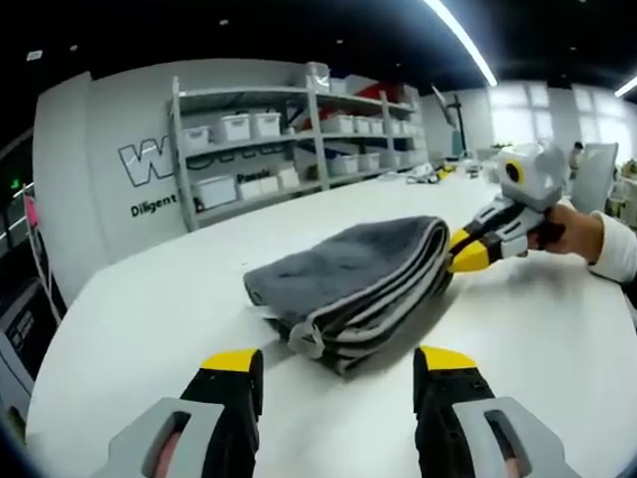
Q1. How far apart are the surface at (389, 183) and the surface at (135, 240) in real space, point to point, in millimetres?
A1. Estimated: 2466 millimetres.

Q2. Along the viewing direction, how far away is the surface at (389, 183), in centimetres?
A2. That's 127.3 centimetres.

